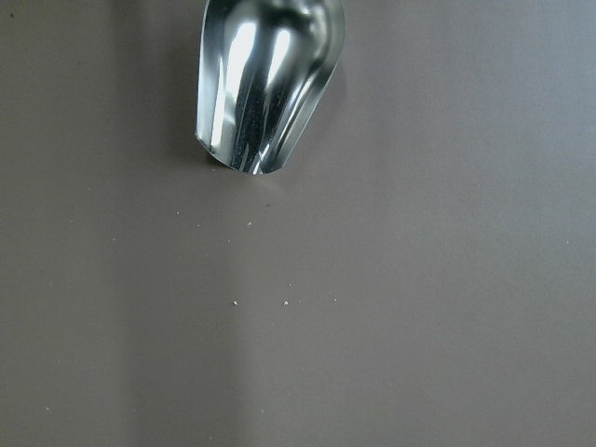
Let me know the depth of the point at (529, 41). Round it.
Estimated at 0.33 metres.
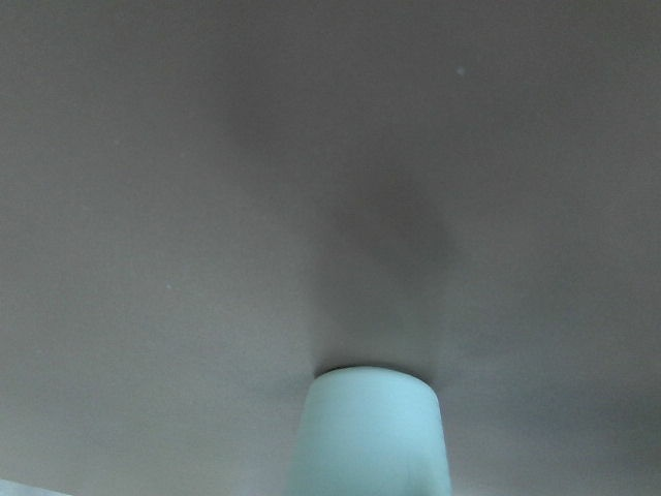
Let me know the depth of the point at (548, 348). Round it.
Estimated at 0.17 metres.
